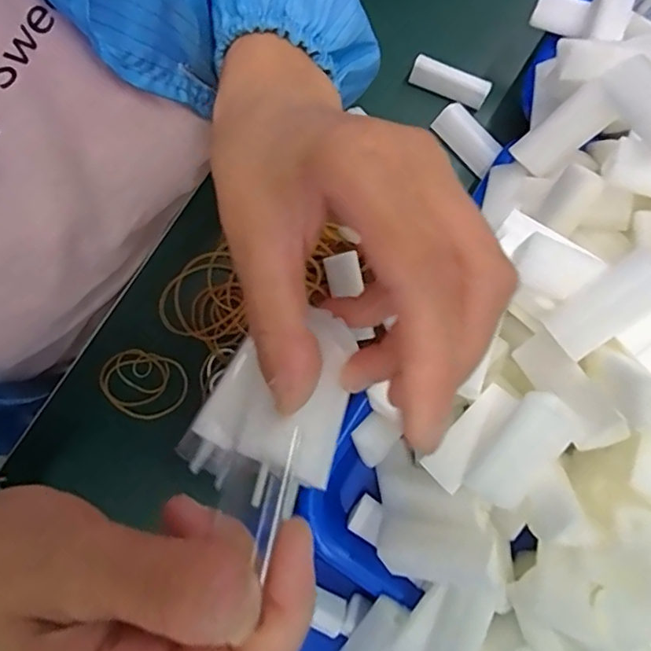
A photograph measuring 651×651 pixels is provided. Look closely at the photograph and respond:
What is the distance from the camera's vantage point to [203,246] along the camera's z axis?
324 mm

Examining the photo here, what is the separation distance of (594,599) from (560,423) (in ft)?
0.210

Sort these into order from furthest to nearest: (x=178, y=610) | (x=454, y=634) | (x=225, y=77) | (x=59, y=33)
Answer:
(x=454, y=634) > (x=225, y=77) > (x=59, y=33) > (x=178, y=610)

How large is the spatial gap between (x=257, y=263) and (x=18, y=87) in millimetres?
104

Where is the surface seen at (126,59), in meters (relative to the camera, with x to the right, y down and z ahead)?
(-0.073, -0.098, 0.193)

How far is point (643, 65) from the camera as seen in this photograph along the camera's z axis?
0.763 feet

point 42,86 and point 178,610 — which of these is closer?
point 178,610

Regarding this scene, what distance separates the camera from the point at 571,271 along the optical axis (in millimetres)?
224

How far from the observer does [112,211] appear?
0.233 metres

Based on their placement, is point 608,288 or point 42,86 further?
point 608,288

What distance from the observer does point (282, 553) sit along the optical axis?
0.537ft

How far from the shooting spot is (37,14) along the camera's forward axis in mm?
168

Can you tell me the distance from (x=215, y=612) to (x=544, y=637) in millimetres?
168

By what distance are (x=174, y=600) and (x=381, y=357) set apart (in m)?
0.089

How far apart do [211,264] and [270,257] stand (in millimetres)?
149

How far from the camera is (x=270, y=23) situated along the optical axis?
8.52 inches

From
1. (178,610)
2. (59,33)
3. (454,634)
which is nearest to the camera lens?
(178,610)

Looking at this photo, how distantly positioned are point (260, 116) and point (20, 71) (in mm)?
82

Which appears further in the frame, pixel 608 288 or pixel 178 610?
pixel 608 288

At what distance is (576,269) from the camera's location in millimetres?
223

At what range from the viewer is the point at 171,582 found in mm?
150

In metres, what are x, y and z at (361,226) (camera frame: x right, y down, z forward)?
(0.009, -0.026, 0.144)

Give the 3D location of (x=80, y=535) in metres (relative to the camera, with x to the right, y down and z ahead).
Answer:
(-0.068, 0.057, 0.160)
